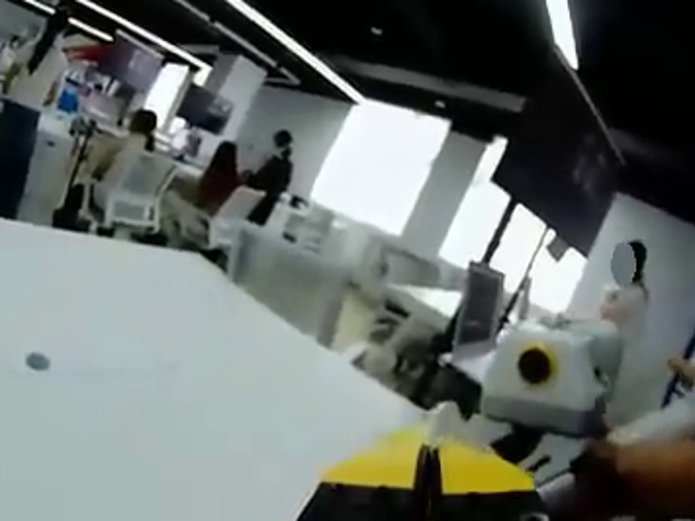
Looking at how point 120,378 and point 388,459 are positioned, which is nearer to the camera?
point 388,459

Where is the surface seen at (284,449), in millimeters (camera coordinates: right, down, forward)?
(-100, 270, 555)

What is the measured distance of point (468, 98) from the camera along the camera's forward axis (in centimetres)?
416.9

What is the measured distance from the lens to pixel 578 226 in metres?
1.062

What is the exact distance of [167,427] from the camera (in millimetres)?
485

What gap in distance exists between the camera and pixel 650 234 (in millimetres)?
3779

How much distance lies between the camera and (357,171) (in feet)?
18.576

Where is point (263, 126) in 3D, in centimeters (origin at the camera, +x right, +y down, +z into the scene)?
(-141.5, -211.6, 636.1)

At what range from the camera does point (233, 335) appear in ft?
2.838

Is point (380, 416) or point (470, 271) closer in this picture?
point (380, 416)

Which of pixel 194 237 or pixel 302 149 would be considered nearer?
pixel 194 237

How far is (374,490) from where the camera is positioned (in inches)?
3.28

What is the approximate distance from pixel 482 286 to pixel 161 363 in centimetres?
77.8

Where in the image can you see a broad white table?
(77, 465)

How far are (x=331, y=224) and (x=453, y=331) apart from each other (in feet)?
13.334

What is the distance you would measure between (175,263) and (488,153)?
15.465 ft

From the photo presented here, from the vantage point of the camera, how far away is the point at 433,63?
13.341 feet

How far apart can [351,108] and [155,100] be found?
317.6 centimetres
